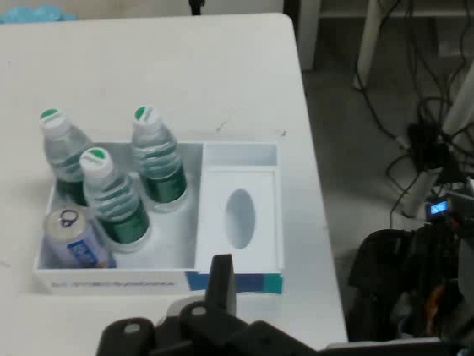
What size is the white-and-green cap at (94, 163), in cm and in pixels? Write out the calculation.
Physical span ≈ 3.1 cm
Opposite edges: (82, 168), (111, 158)
Span in pixels = √((111 − 82)² + (168 − 158)²) = 31 px
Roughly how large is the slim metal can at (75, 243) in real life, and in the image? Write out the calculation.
Physical span ≈ 8.4 cm
Opposite edges: (55, 211), (91, 267)
Span in pixels = √((91 − 55)² + (267 − 211)²) = 67 px
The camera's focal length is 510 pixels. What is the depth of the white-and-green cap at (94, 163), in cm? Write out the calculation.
Depth = focal length × physical span / span in pixels = 510 × 3.1 / 31 = 51.0 cm
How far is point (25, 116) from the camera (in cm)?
83.1
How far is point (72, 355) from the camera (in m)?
0.639
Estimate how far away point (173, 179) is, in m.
0.675
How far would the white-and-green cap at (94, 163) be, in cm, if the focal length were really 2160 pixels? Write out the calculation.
Depth = focal length × physical span / span in pixels = 2160 × 3.1 / 31 = 216.0 cm
